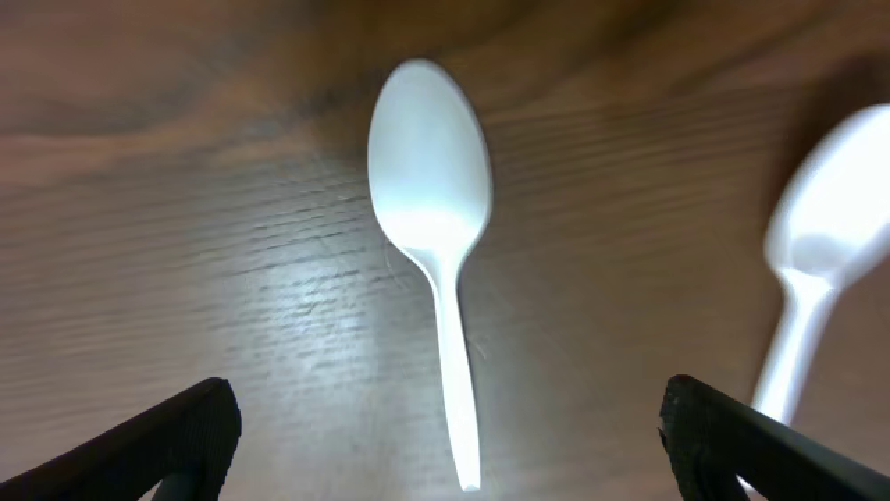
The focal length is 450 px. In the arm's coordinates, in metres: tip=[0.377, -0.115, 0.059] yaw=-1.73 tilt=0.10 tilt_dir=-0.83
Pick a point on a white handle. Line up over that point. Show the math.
White handle: pixel (452, 345)
Going straight down, the gripper lands at: (429, 280)
Gap right in the image ≈ 0.008 m
Gap up in the image ≈ -0.027 m
Image right, in the arm's axes = (cos(yaw), sin(yaw)) = (cos(-1.73), sin(-1.73)) = (-0.159, -0.987)
Image up, in the arm's axes = (-sin(yaw), cos(yaw)) = (0.987, -0.159)
Move = gap right × image right + gap up × image up = 0.008 × (-0.159, -0.987) + (-0.027) × (0.987, -0.159) = (-0.028, -0.004) m
New position = tip + move = (0.377, -0.115) + (-0.028, -0.004) = (0.349, -0.119) m
Distance to move = √((-0.028)² + (-0.004)²) = 0.028 m
Lined up already (within 0.02 m)? 0.028 ≥ 0.02, so no
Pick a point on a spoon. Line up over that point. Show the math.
Spoon: pixel (427, 155)
Going straight down, the gripper lands at: (429, 280)
Gap right in the image ≈ -0.001 m
Gap up in the image ≈ 0.044 m
Image right, in the arm's axes = (cos(yaw), sin(yaw)) = (cos(-1.73), sin(-1.73)) = (-0.159, -0.987)
Image up, in the arm's axes = (-sin(yaw), cos(yaw)) = (0.987, -0.159)
Move = gap right × image right + gap up × image up = -0.001 × (-0.159, -0.987) + 0.044 × (0.987, -0.159) = (0.044, -0.006) m
New position = tip + move = (0.377, -0.115) + (0.044, -0.006) = (0.421, -0.121) m
Distance to move = √(0.044² + (-0.006)²) = 0.044 m
Lined up already (within 0.02 m)? 0.044 ≥ 0.02, so no
